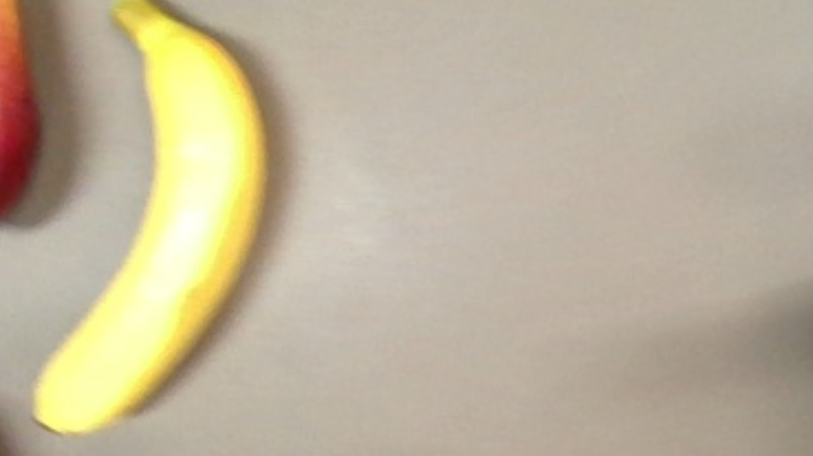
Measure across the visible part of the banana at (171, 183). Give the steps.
Physical span: about 16.5 cm
Edges: (124, 416), (202, 34)
Apparent span = sqrt((202 - 124)^2 + (416 - 34)^2) = 390 px
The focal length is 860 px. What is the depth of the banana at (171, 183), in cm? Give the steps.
Distance from the camera = focal length * physical span / apparent span = 860 * 16.5 / 390 = 36.4 cm
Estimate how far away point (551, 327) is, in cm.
36.3
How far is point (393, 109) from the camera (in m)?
0.355
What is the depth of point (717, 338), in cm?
35.6
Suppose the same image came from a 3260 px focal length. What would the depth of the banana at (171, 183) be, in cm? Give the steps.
Distance from the camera = focal length * physical span / apparent span = 3260 * 16.5 / 390 = 137.9 cm
